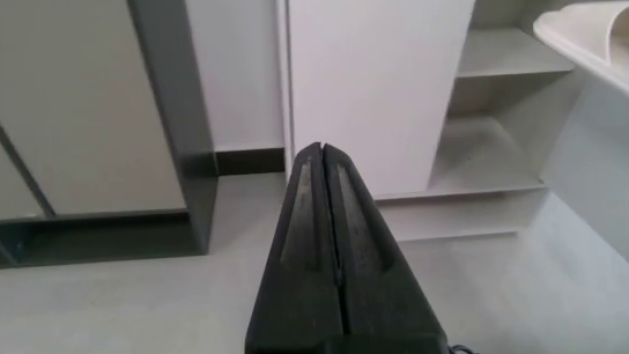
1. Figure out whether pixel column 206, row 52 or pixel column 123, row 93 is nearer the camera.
pixel column 123, row 93
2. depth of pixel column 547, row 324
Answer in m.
approx. 0.663 m
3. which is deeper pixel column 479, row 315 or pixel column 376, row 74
pixel column 479, row 315
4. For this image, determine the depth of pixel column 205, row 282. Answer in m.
approx. 0.701 m
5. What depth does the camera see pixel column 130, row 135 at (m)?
approx. 0.539 m
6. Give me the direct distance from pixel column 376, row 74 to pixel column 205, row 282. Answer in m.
approx. 0.478 m
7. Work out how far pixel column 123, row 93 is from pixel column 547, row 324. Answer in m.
approx. 0.761 m
